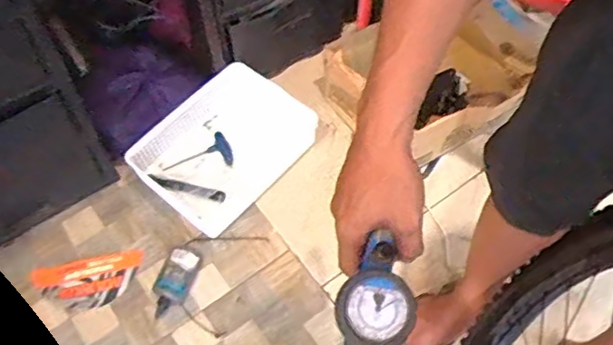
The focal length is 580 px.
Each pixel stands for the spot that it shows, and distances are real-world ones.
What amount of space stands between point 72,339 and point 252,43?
680mm

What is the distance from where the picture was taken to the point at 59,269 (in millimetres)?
1108

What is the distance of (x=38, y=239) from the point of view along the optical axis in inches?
44.97

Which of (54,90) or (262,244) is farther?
(262,244)

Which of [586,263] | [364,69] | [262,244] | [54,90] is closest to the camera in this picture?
[586,263]

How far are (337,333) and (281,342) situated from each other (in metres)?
0.101

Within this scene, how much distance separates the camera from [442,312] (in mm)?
983

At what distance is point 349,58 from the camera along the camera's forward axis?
125.1cm

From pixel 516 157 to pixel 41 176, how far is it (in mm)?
891

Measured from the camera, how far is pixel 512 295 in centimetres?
86.5

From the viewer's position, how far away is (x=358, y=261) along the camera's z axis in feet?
1.688

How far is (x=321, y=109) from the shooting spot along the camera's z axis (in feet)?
4.237

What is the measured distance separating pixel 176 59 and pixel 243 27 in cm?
16.2

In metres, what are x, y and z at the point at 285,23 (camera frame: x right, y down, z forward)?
(-0.046, -0.322, 1.258)

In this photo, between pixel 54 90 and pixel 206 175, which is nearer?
pixel 54 90

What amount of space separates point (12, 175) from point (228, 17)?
0.501 metres

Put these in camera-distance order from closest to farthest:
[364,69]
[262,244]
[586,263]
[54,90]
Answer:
[586,263] < [54,90] < [262,244] < [364,69]

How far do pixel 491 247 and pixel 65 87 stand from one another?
0.771 meters

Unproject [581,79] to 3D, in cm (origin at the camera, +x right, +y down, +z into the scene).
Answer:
(25.3, -8.6, 53.6)

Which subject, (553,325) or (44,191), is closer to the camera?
(553,325)

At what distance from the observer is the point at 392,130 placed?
452 millimetres

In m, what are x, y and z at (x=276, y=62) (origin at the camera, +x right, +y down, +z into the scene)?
(-0.069, -0.252, 1.329)

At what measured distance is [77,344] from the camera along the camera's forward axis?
3.413 feet
